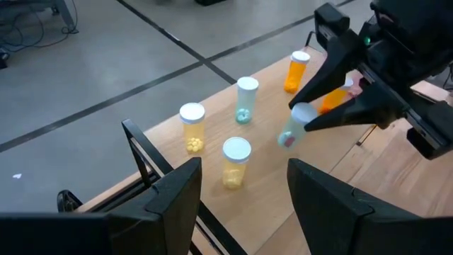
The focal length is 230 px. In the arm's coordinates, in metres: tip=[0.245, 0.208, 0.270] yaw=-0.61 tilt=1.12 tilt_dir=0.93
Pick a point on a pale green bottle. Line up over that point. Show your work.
Pale green bottle: pixel (291, 129)
Where the gripper would land: (233, 243)
Offset right in the picture ~ 0.069 m
Offset up in the picture ~ 0.123 m
Picture right, in the arm's axes = (cos(yaw), sin(yaw)) = (cos(-0.61), sin(-0.61)) = (0.820, -0.573)
Picture up, in the arm's axes = (-sin(yaw), cos(yaw)) = (0.573, 0.820)
Move = offset right * picture right + offset up * picture up = 0.069 * (0.820, -0.573) + 0.123 * (0.573, 0.820) = (0.127, 0.061) m
Goal = tip + move = (0.245, 0.208) + (0.127, 0.061) = (0.372, 0.269) m
Length of the move = sqrt(0.127**2 + 0.061**2) = 0.141 m
Lined up to begin with (within 0.02 m)? 0.141 >= 0.02, so no
